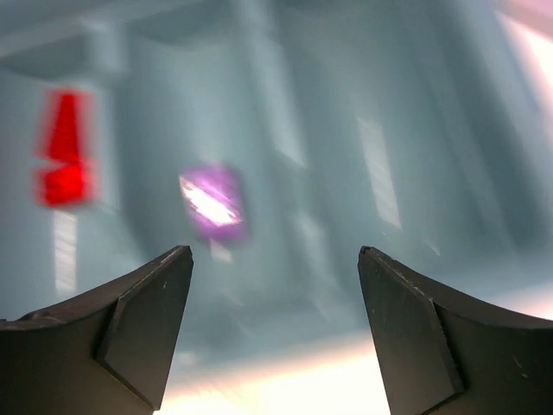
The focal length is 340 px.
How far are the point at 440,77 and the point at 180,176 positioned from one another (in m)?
0.205

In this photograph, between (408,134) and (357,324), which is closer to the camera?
(357,324)

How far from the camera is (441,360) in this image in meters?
0.072

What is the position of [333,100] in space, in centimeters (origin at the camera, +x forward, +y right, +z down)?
(28.2, 5.0, -8.7)

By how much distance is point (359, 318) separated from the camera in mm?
165

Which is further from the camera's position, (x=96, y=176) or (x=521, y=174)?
(x=96, y=176)

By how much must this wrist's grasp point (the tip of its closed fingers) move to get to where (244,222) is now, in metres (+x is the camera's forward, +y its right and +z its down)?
(0.107, -0.022, -0.008)

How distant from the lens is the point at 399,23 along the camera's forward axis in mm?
266

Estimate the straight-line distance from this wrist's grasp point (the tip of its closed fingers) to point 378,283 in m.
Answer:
0.048

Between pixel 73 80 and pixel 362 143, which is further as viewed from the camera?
pixel 73 80

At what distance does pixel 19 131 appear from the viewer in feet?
0.935

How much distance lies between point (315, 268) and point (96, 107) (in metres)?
0.180

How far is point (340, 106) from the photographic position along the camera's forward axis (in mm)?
280

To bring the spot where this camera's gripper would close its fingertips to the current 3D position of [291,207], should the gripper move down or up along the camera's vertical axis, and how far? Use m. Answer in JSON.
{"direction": "up", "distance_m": 0.020}

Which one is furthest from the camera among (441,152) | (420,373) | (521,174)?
(441,152)

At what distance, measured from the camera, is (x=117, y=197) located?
21.2 centimetres

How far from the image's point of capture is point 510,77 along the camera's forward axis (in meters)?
0.183

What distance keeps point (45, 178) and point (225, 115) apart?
16.0 centimetres

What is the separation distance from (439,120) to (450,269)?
10.5 centimetres

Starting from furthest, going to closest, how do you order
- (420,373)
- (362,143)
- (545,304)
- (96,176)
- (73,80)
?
(73,80), (362,143), (96,176), (545,304), (420,373)

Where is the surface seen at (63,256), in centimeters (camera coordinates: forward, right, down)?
(27.6, -17.2, 4.1)

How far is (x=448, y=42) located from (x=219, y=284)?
0.749ft

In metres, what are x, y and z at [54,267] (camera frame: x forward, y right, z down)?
(0.274, -0.178, 0.050)

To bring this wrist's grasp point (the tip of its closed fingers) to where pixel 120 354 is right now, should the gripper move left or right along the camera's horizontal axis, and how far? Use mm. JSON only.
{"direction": "left", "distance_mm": 39}

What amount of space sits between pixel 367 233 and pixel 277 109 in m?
0.109

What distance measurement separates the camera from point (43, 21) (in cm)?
26.3

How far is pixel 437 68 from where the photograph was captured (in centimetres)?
23.3
